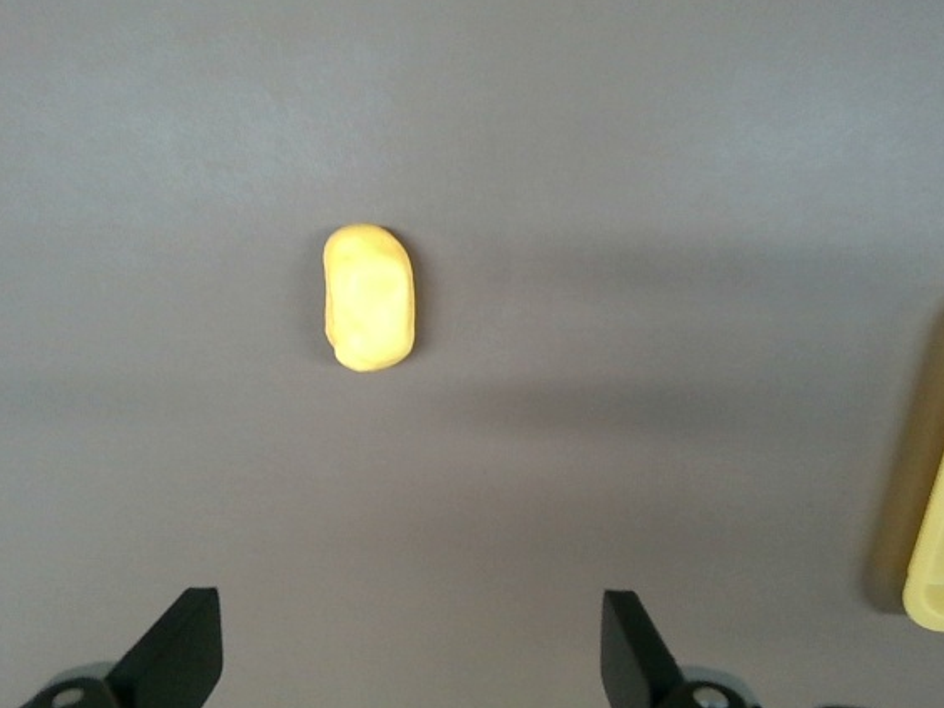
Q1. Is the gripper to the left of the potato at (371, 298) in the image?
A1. no

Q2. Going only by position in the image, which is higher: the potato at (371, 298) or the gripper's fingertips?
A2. the potato at (371, 298)

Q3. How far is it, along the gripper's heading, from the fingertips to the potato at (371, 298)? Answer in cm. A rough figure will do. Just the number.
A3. 23

